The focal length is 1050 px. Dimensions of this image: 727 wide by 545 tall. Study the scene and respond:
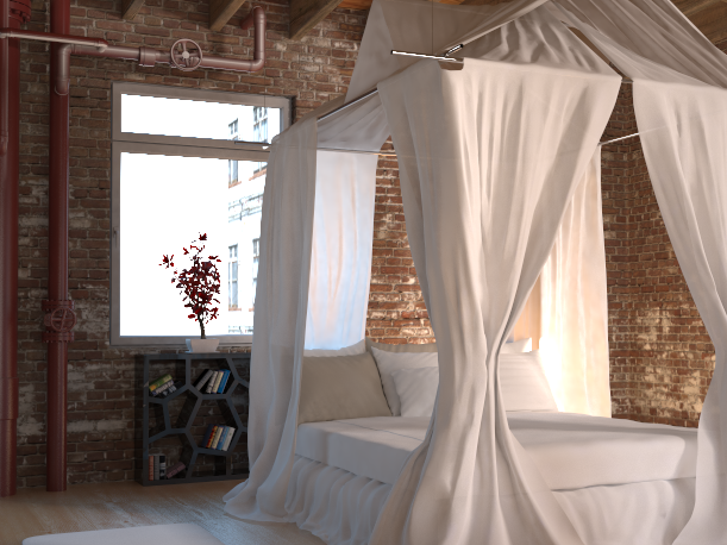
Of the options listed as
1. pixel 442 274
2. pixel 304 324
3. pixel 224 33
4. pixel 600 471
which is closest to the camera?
pixel 442 274

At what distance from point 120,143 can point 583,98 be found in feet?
12.5

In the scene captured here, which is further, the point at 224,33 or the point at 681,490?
the point at 224,33

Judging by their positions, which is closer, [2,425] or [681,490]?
[681,490]

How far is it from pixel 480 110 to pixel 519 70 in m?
0.25

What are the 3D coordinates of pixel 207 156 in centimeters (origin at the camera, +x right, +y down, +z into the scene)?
(-109, -81, 749)

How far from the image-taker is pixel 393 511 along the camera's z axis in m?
4.25

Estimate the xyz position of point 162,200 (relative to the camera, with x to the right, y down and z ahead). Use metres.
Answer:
(-1.38, -0.49, 7.37)

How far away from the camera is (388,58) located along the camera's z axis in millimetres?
5520

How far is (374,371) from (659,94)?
2.45m

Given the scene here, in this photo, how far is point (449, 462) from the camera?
4.09 meters

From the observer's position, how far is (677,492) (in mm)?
4660

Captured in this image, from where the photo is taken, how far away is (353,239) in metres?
6.41

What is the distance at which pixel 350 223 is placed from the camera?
6.40 metres

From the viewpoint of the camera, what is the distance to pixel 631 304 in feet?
28.5

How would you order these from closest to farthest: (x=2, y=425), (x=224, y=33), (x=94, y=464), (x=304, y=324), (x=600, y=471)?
1. (x=600, y=471)
2. (x=304, y=324)
3. (x=2, y=425)
4. (x=94, y=464)
5. (x=224, y=33)

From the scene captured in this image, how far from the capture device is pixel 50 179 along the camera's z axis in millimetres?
6793

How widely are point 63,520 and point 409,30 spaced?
3.12 m

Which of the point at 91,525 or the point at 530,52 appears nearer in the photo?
the point at 530,52

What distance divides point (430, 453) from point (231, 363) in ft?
10.4

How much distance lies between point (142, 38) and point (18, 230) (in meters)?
1.57

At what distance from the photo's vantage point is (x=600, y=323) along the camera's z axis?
6.24m

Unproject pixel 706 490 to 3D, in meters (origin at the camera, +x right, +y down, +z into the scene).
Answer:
(1.54, 0.98, 4.59)
